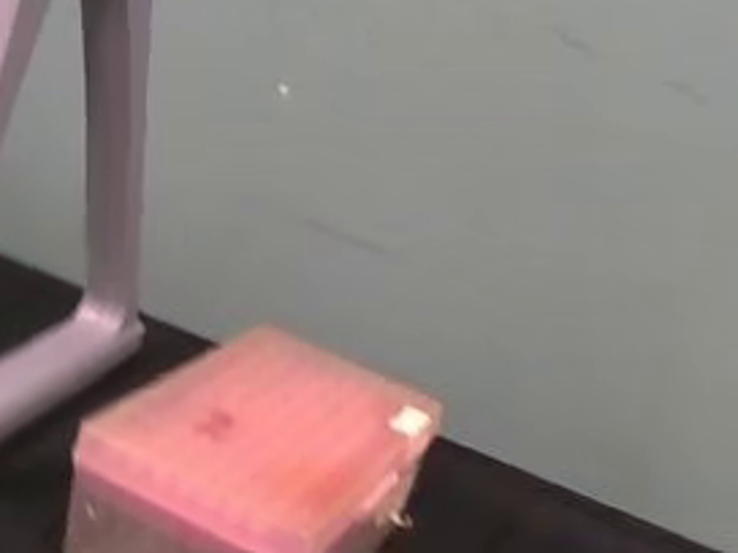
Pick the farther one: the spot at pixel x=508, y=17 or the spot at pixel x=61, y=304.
The spot at pixel x=508, y=17.
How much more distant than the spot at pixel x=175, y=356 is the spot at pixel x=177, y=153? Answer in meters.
Roughly 0.321m.
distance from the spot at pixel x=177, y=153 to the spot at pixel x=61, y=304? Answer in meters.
Roughly 0.321m.
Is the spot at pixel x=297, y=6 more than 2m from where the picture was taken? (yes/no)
No.
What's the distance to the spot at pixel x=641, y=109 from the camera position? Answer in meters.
Roughly 0.700m.
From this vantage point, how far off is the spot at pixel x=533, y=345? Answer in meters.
Roughly 0.771m.
